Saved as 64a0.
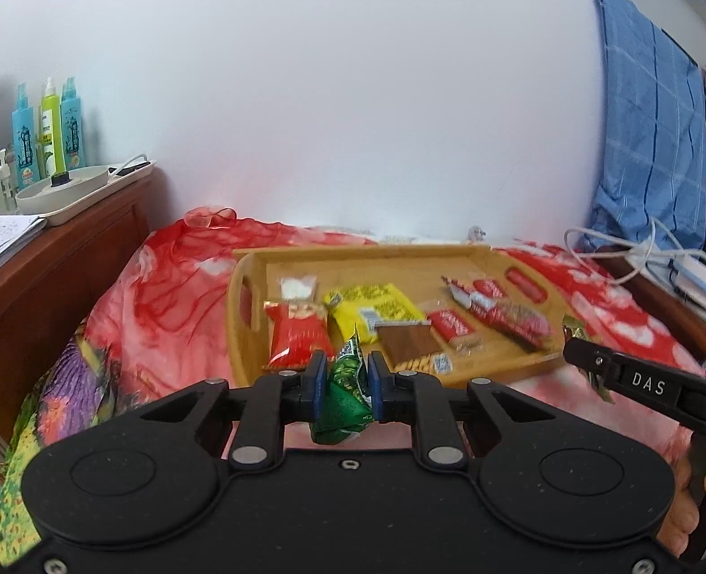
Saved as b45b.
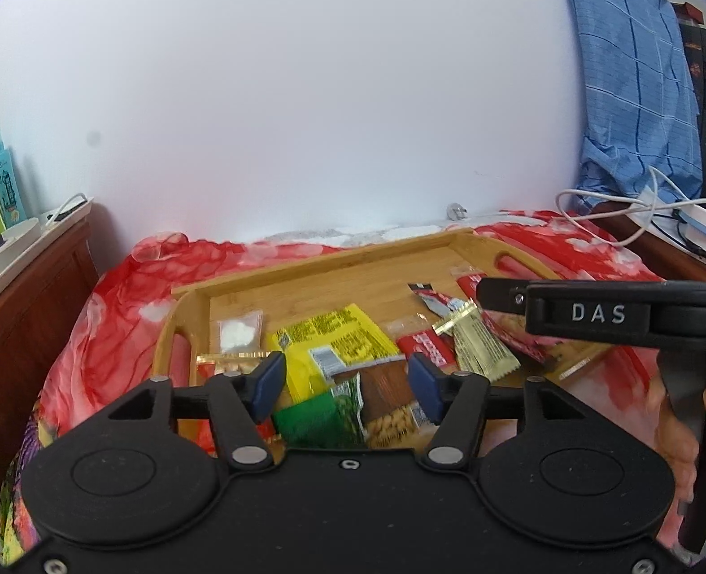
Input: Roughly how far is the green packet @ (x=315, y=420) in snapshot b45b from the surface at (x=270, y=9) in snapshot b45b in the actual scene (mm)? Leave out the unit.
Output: 535
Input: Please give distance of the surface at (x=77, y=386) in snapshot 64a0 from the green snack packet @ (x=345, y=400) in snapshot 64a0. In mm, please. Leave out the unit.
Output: 276
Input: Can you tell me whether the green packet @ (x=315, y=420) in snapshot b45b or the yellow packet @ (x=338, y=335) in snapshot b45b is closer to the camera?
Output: green packet
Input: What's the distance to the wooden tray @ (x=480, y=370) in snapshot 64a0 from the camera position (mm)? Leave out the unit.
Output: 251
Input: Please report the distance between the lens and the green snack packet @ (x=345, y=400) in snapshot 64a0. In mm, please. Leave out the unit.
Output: 131
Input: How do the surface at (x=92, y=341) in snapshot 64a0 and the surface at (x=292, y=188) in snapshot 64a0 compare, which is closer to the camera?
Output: surface at (x=92, y=341) in snapshot 64a0
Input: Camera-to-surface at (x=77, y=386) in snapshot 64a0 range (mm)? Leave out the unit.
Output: 225
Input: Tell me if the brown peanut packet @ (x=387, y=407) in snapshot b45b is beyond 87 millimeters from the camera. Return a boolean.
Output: true
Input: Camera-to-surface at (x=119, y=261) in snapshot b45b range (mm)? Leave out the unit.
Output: 526
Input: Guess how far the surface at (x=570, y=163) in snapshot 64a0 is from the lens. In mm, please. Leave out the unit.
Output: 596
